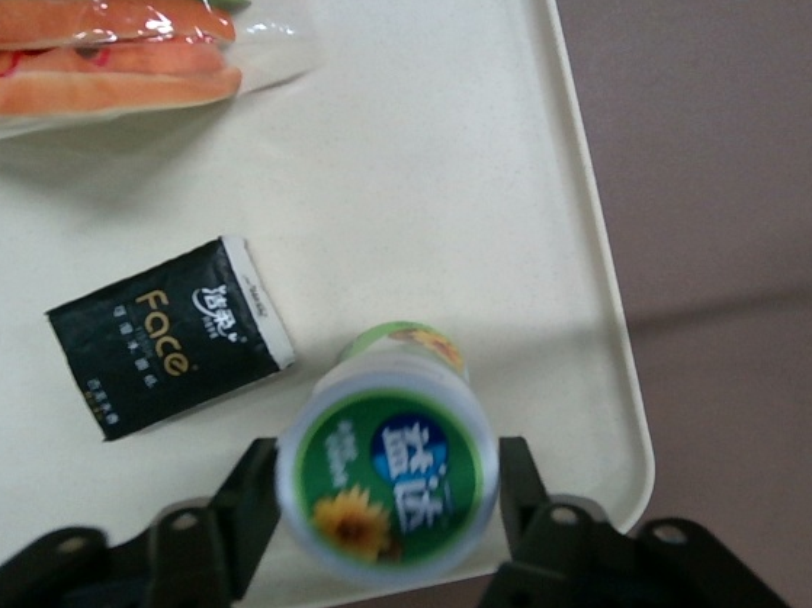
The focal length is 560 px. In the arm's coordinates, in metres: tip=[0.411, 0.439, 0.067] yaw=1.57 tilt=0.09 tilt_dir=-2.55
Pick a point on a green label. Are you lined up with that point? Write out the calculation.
Green label: at (388, 475)
Spot straight below the gripper: (393, 457)
Error right in the picture ≈ 0.002 m
Error up in the picture ≈ 0.006 m (measured parallel to the ground, though from here the point appears below the landing spot)
Picture right, in the arm's axes = (cos(yaw), sin(yaw)) = (cos(1.57), sin(1.57)) = (0.001, 1.000)
Picture up, in the arm's axes = (-sin(yaw), cos(yaw)) = (-1.000, 0.001)
Move = error right × picture right + error up × picture up = 0.002 × (0.001, 1.000) + 0.006 × (-1.000, 0.001) = (-0.006, 0.002) m
Goal = tip + move = (0.411, 0.439) + (-0.006, 0.002) = (0.405, 0.441) m
Length of the move = √((-0.006)² + 0.002²) = 0.006 m
Lined up (within 0.02 m)? 0.006 < 0.02, so yes
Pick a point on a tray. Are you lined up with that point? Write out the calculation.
Tray: at (439, 176)
Spot straight below the gripper: (393, 457)
Error right in the picture ≈ 0.011 m
Error up in the picture ≈ 0.085 m
Picture right, in the arm's axes = (cos(yaw), sin(yaw)) = (cos(1.57), sin(1.57)) = (0.001, 1.000)
Picture up, in the arm's axes = (-sin(yaw), cos(yaw)) = (-1.000, 0.001)
Move = error right × picture right + error up × picture up = 0.011 × (0.001, 1.000) + 0.085 × (-1.000, 0.001) = (-0.085, 0.011) m
Goal = tip + move = (0.411, 0.439) + (-0.085, 0.011) = (0.326, 0.450) m
Length of the move = √((-0.085)² + 0.011²) = 0.086 m
Lined up (within 0.02 m)? 0.086 ≥ 0.02, so no
